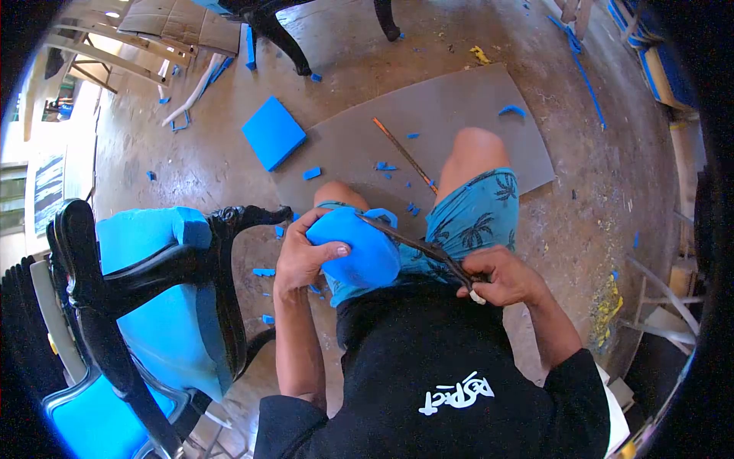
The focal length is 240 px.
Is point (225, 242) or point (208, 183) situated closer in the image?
point (225, 242)

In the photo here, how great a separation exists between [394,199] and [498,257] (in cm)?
44.6

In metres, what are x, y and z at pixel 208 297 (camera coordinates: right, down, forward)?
(-0.266, 0.129, 0.347)

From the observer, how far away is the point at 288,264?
0.29 metres

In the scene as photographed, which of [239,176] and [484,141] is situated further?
[239,176]

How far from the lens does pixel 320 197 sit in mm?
637

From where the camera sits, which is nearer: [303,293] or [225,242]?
[303,293]

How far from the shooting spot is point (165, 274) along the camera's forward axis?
10.55 inches

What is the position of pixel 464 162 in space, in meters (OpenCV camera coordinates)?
(0.211, -0.123, 0.414)

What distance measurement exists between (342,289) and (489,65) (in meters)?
0.85

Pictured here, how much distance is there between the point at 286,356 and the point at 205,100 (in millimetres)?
1084

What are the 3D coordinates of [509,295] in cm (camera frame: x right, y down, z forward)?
(19.2, 8.8, 24.1)

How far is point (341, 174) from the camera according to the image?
2.281 ft

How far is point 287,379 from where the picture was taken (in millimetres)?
318

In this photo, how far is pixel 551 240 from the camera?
62.9 cm

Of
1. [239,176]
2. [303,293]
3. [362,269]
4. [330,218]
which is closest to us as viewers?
[330,218]

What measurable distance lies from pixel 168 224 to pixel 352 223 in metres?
0.31

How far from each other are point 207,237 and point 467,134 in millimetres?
525

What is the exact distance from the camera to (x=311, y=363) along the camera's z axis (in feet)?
1.09

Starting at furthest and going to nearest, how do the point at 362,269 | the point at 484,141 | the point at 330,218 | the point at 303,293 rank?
the point at 484,141, the point at 303,293, the point at 362,269, the point at 330,218

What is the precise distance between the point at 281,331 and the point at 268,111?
2.295 ft

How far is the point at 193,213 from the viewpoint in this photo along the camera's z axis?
334mm

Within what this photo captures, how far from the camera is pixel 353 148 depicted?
68.8 centimetres
